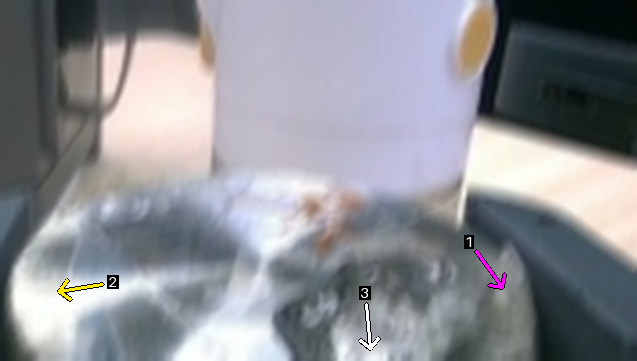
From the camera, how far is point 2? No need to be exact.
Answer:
75 mm
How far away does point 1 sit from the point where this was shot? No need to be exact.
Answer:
85 mm
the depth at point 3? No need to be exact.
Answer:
72 mm
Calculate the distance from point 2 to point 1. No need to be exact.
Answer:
46 mm
